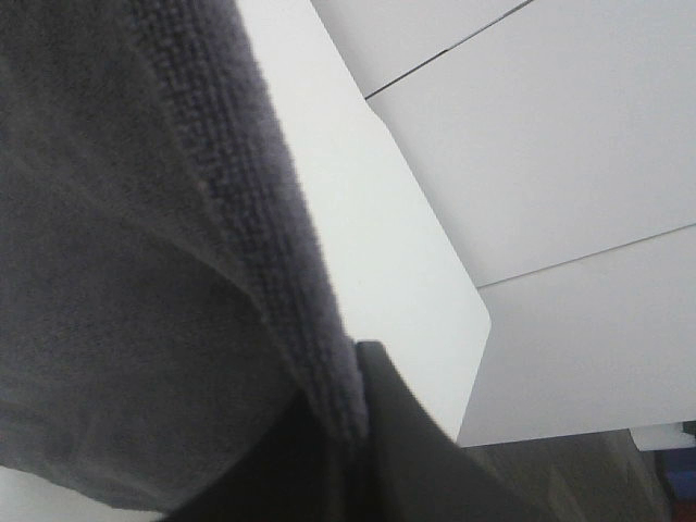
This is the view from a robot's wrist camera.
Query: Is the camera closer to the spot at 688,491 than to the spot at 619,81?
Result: nope
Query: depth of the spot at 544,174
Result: 648mm
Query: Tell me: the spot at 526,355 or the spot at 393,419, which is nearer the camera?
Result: the spot at 393,419
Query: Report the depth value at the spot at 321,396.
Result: 82mm
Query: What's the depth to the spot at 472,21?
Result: 591mm
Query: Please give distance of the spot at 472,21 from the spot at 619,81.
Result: 163mm
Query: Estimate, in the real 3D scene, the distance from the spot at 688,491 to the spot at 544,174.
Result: 2585mm
